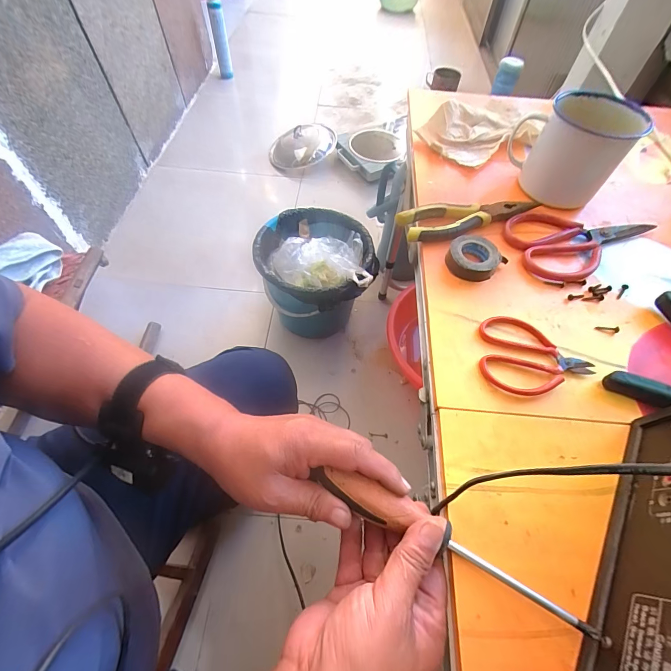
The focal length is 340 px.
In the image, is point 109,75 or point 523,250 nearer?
point 523,250

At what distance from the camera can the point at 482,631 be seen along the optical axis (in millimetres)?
220

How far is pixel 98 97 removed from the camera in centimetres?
105.6

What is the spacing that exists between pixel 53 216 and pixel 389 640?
3.898ft

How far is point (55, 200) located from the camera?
3.042ft

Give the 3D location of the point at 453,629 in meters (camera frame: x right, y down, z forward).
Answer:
(0.077, 0.193, 0.222)

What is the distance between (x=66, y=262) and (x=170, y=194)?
2.385 feet

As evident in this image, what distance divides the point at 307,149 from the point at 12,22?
0.847m

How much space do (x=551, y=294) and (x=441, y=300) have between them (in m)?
0.121

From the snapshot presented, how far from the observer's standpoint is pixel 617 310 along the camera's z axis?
1.178 feet

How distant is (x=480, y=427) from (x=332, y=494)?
0.442 ft

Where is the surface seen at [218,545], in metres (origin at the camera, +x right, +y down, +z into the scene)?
(-0.236, 0.423, 0.675)

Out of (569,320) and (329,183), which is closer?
(569,320)

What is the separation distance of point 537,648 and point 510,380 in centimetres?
18.7

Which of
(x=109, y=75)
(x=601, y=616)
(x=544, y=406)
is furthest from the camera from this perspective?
(x=109, y=75)

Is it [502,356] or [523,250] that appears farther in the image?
[523,250]

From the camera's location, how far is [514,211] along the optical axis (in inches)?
16.44

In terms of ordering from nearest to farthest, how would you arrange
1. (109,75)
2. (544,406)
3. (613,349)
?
(544,406), (613,349), (109,75)

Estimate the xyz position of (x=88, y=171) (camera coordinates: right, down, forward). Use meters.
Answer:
(-0.750, -0.496, 1.024)

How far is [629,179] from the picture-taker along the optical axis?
18.83 inches

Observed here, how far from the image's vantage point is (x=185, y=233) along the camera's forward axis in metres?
1.250

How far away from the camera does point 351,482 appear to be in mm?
252

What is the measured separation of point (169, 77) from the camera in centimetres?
148.4
